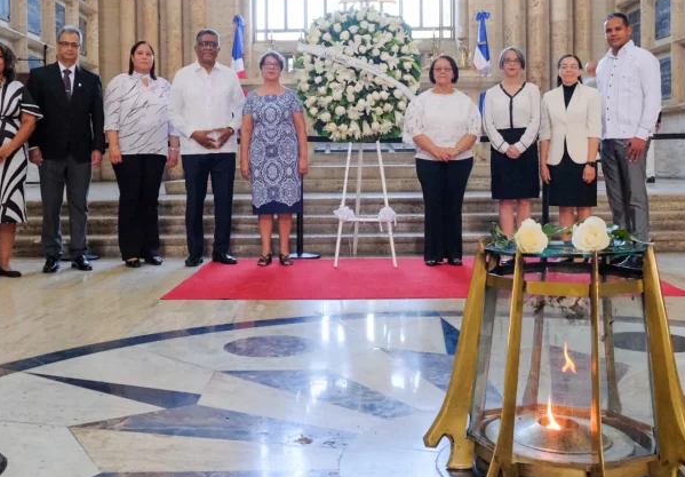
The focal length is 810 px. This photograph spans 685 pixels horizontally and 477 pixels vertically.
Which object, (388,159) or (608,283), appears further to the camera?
(388,159)

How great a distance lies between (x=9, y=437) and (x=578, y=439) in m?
1.43

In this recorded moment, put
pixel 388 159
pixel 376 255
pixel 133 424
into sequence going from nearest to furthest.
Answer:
pixel 133 424 → pixel 376 255 → pixel 388 159

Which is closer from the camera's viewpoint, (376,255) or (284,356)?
(284,356)

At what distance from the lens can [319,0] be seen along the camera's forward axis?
49.0ft

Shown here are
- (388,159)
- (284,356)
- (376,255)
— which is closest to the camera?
(284,356)

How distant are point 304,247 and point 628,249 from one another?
5058mm

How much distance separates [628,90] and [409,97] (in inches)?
57.6

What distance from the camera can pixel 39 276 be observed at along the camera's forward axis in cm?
537

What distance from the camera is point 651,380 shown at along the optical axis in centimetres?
170

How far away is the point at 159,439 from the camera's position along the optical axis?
6.77 ft

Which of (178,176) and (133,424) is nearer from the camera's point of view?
(133,424)

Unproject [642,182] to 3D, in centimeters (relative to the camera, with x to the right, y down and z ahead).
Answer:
(188, -35, 503)

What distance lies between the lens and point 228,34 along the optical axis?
1337cm

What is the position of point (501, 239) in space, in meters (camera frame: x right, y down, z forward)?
(0.35, 0.00, 1.78)

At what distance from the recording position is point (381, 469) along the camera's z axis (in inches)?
71.8

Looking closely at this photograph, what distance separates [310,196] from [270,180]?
2.17 m

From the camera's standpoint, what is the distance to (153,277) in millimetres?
5313

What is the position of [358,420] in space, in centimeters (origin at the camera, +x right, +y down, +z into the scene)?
(4, 50, 221)

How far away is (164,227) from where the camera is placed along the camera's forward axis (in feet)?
22.6

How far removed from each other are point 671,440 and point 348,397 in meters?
1.03

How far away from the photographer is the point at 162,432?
2120mm

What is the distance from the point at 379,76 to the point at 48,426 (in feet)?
12.6
